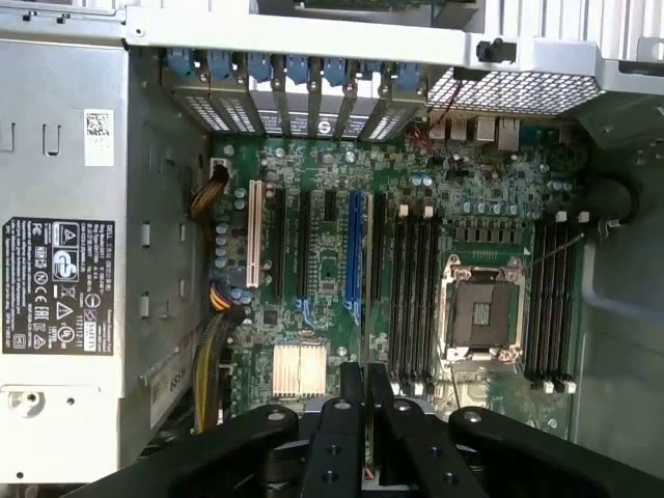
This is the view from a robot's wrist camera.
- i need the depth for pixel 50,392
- 19.4 centimetres
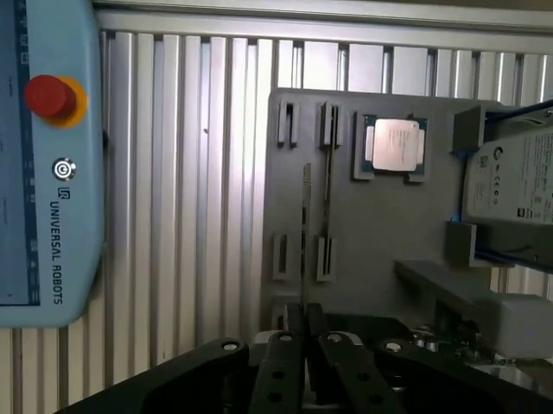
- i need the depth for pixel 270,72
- 29.5 centimetres
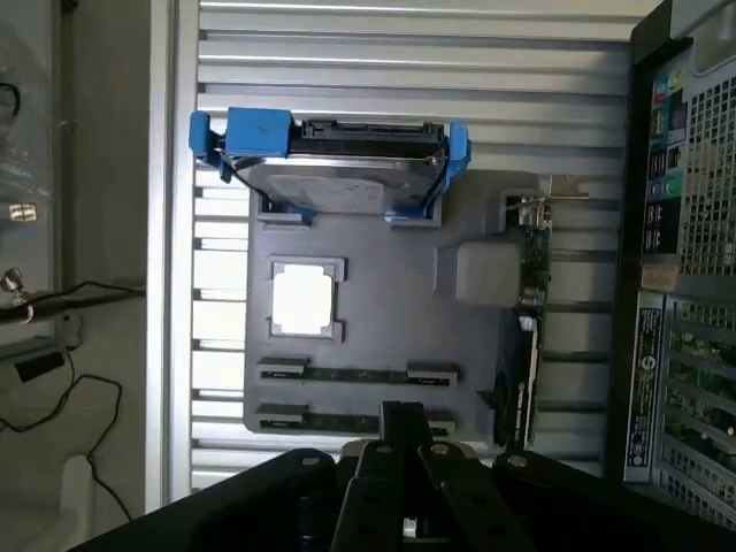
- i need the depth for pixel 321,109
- 34.7 centimetres
